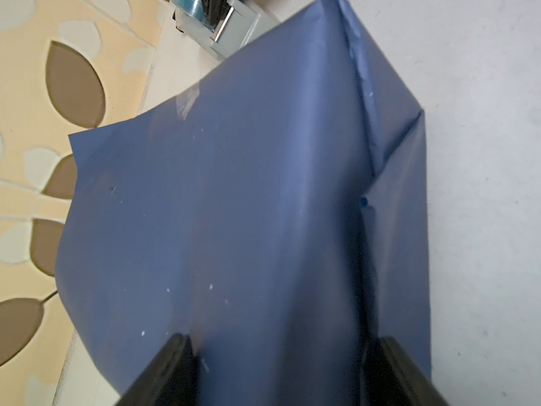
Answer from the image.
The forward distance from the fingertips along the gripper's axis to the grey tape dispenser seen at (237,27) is 192 mm.
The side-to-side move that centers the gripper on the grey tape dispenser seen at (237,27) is 33 mm left.
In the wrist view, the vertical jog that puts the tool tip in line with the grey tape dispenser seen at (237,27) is 82 mm up.
